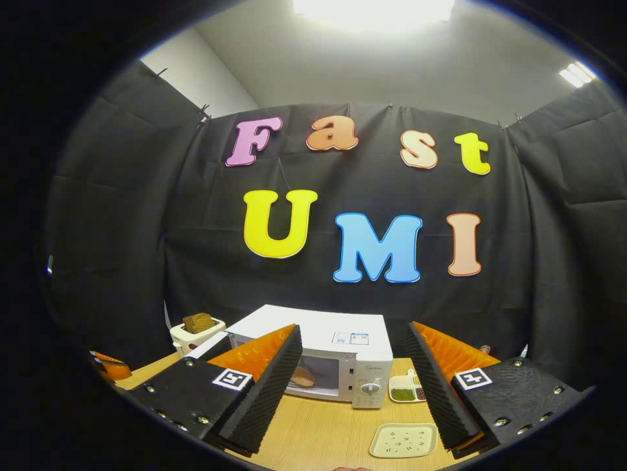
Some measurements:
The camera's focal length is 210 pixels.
**Question:** Looking at this photo, is the divided dish at pixel [407, 388] farther from the camera than the surface at [302, 149]? (yes/no)
**Answer:** No.

**Question:** Which one is more distant from the lens: the surface at [360, 284] or the surface at [295, 110]?
**Answer:** The surface at [295, 110].

**Question:** Any idea how far the divided dish at pixel [407, 388] is from the surface at [360, 284]? Roughly is fine.
**Answer:** Just about 19in.

**Question:** Please tell me whether the surface at [313, 127] or the surface at [366, 388] is farther from the camera.
**Answer:** The surface at [313, 127], I'd say.

**Question:** Estimate, in the real 3D scene, the distance from the surface at [295, 110] to the surface at [247, 233]. Roughly is fine.
**Answer:** Best guess: 30in.

**Question:** In this picture, how far from the camera is the surface at [328, 135]? Roughly is fine.
**Answer:** The camera is 34in from the surface at [328, 135].

